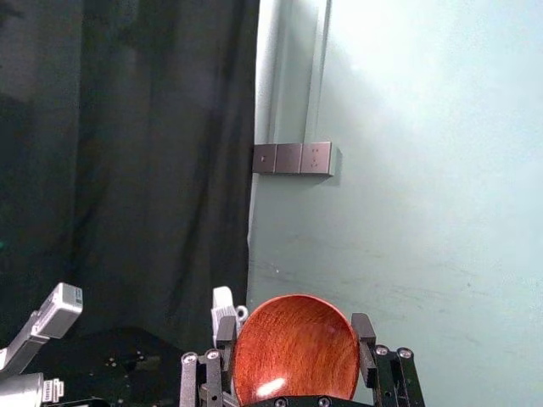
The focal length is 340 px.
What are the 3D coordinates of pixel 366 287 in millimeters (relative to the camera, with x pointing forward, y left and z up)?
(838, -240, -210)

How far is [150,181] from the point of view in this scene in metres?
0.878

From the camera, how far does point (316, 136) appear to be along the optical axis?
947 millimetres

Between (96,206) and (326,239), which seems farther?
(326,239)

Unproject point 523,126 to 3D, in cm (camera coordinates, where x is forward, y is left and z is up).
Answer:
(67.5, -51.4, 15.8)

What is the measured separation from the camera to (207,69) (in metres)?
0.957

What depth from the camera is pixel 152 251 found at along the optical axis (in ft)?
2.956

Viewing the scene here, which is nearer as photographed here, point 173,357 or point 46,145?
point 46,145

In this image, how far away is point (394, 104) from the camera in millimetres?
827

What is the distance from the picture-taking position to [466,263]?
2.348 ft

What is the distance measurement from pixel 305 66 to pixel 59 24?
24.37 inches

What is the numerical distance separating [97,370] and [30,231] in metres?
0.413

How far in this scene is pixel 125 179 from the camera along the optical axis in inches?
32.94

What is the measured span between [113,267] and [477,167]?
88.7 centimetres

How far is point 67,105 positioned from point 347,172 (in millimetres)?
679

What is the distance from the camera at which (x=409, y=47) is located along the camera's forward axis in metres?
0.814
